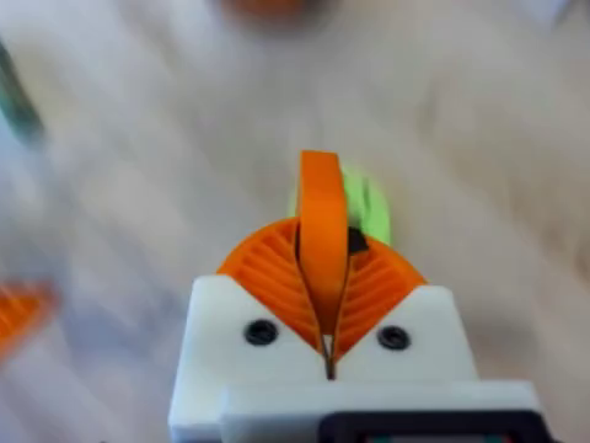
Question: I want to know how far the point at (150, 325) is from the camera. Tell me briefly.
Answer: 40.5cm.

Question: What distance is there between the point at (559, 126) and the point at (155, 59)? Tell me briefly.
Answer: Straight line: 37.9cm.

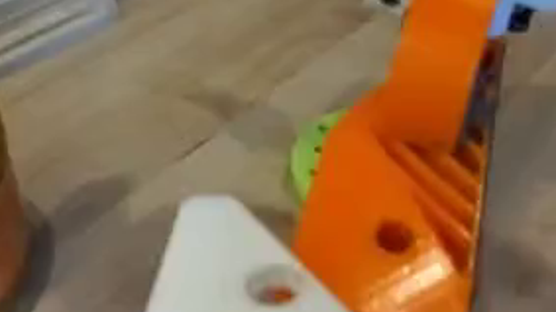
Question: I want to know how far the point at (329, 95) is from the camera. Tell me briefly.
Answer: 48.3cm.

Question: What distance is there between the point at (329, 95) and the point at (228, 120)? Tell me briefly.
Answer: Straight line: 7.0cm.

